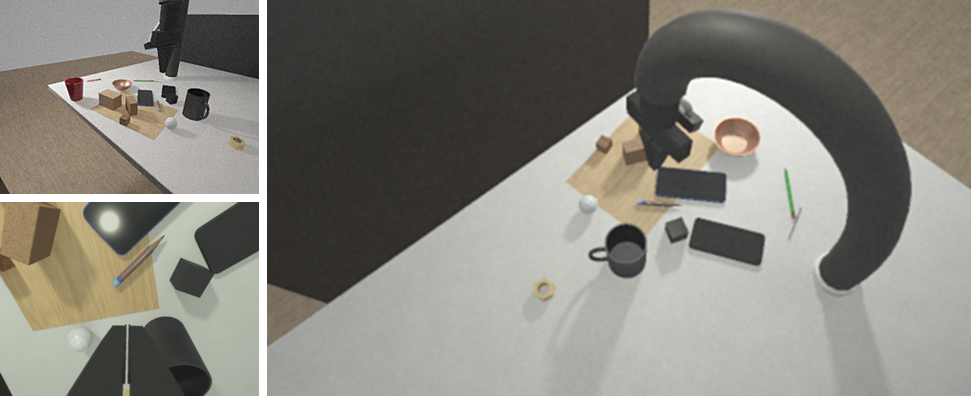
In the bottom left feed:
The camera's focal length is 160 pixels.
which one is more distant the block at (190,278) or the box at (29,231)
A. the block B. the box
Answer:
A
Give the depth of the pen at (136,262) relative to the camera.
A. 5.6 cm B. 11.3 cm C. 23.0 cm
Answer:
C
